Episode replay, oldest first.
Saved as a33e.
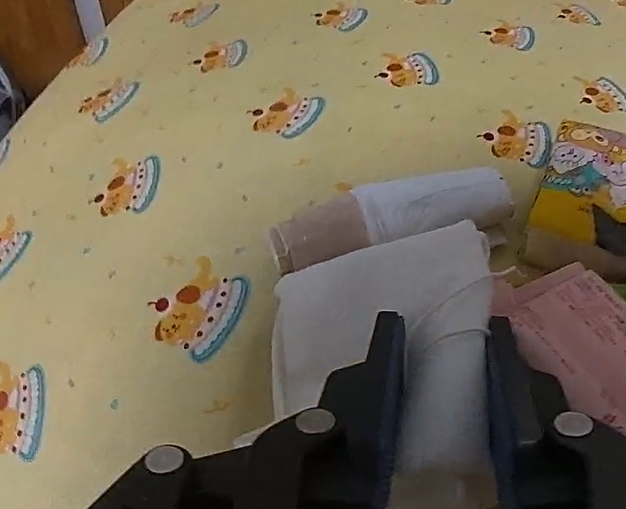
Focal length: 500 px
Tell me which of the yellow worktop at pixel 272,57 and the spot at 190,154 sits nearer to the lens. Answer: spot at 190,154
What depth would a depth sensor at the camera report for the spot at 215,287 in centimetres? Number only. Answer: 18.5
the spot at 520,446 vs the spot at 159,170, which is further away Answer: spot at 159,170
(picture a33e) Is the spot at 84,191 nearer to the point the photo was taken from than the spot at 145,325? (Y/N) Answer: N
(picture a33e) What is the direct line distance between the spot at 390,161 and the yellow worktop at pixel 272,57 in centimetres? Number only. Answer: 11.8
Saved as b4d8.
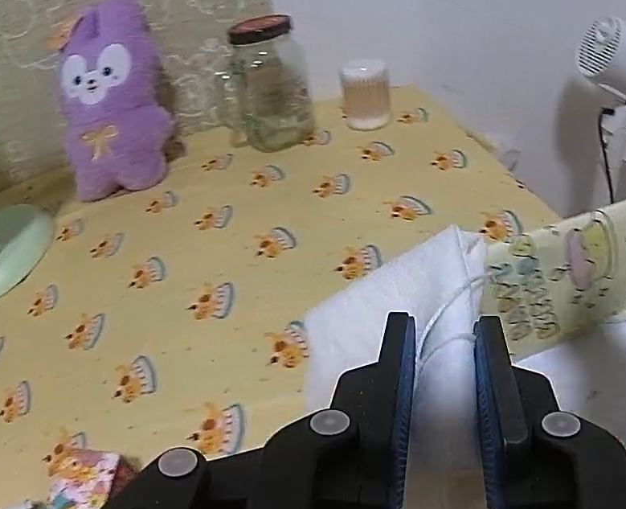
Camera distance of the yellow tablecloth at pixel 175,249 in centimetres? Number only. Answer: 44.0
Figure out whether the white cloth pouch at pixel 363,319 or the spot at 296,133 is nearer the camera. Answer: white cloth pouch at pixel 363,319
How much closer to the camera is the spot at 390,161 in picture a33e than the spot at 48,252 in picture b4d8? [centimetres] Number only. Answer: 26.8
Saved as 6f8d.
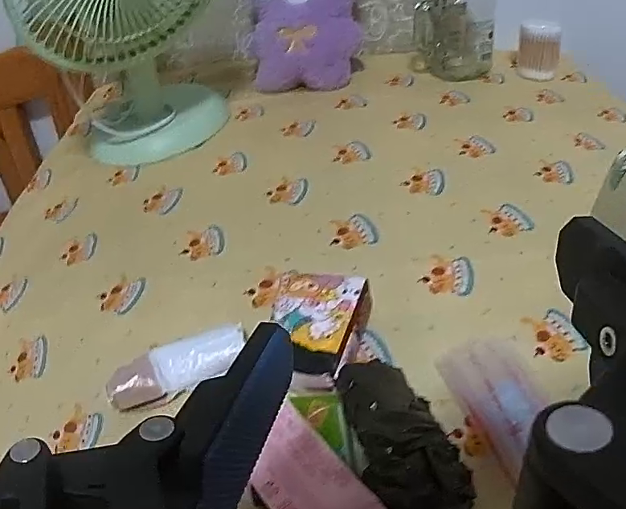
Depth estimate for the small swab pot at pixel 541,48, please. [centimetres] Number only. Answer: 53.4
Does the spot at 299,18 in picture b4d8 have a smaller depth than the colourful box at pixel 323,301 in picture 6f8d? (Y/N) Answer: N
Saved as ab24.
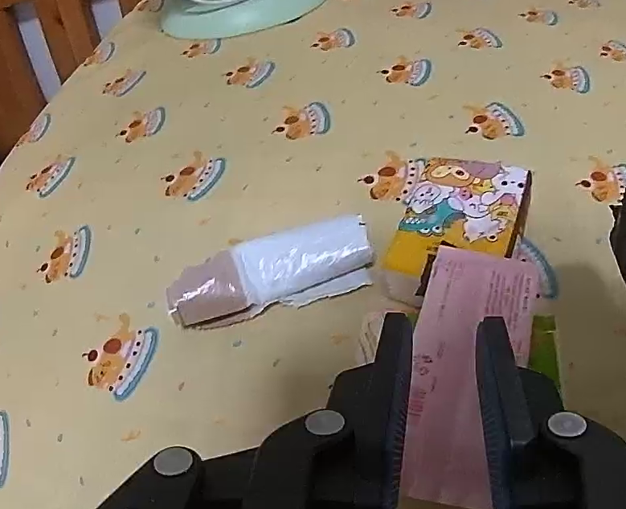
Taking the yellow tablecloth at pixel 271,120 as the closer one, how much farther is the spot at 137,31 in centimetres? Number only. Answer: 13.8
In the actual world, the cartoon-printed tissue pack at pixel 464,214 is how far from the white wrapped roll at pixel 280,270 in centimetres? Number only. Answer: 8.2
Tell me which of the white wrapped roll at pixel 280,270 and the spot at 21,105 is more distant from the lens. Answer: spot at 21,105
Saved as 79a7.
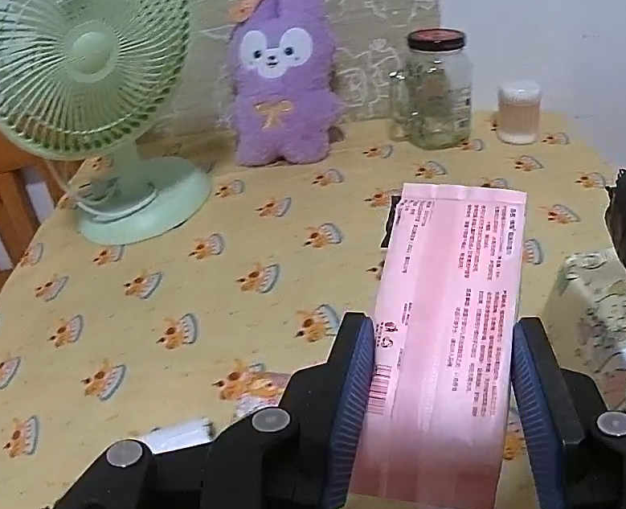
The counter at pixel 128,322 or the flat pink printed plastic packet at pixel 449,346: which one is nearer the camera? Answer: flat pink printed plastic packet
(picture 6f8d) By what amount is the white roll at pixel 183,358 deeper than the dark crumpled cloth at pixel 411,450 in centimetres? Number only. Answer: 7.9
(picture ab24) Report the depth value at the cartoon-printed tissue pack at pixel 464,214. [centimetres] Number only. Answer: 20.2
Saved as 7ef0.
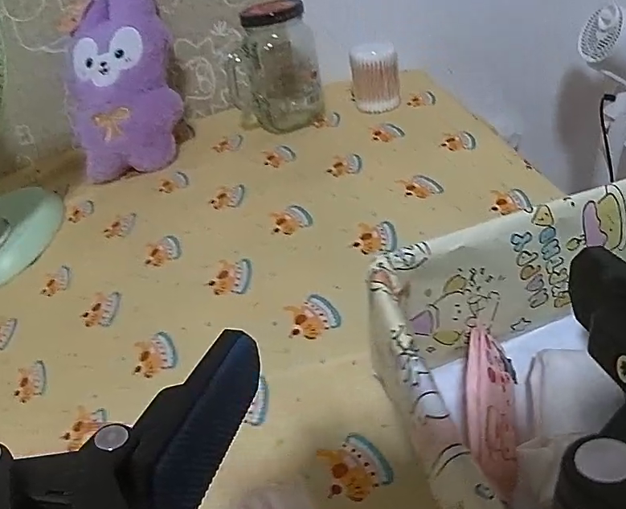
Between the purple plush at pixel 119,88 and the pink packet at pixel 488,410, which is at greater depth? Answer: purple plush
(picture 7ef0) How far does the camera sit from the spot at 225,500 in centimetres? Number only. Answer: 24.7
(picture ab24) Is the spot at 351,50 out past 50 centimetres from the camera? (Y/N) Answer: N
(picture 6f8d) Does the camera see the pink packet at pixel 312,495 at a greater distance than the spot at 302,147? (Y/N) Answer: N
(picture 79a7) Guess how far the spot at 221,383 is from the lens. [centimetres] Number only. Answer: 34.9
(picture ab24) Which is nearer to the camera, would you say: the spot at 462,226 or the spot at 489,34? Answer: spot at 462,226
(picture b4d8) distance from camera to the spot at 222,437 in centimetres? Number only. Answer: 28.2
